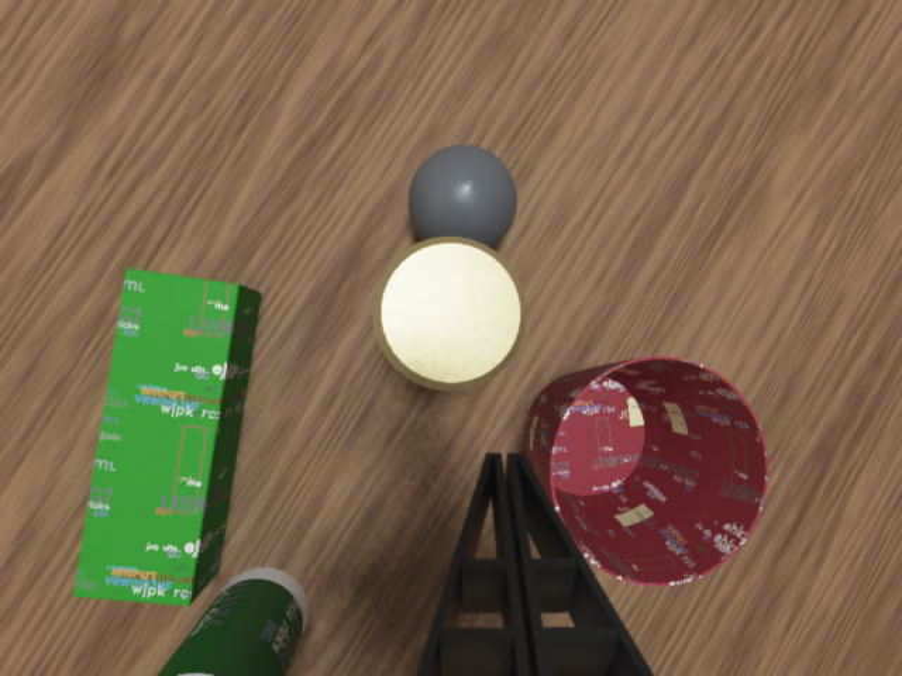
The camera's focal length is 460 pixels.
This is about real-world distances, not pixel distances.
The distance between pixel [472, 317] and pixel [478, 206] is 8.8 cm.
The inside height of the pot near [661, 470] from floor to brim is 9.5 cm.
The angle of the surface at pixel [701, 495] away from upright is 7 degrees.
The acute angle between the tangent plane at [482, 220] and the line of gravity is 53 degrees.
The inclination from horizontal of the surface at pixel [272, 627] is 90 degrees.
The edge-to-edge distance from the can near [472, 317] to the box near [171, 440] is 8.2 cm.
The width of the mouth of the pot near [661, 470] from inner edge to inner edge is 10.8 cm.
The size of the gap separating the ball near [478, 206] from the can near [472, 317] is 1.0 cm.
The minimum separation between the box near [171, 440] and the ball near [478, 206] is 10.6 cm.
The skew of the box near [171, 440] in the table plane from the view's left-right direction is 82 degrees.
